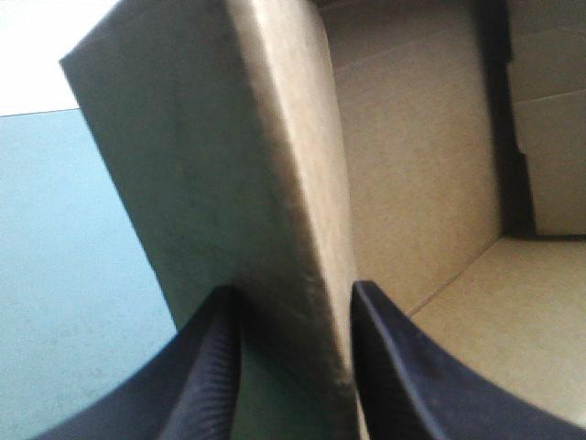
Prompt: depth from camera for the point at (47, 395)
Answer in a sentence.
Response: I'd say 34.5 centimeters.

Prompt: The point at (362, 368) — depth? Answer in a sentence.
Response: I'd estimate 10.3 centimeters.

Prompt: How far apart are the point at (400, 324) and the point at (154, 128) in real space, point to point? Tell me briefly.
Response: Roughly 7.2 centimeters in a straight line.

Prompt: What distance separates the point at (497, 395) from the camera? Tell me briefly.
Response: Estimated at 6.7 centimeters.

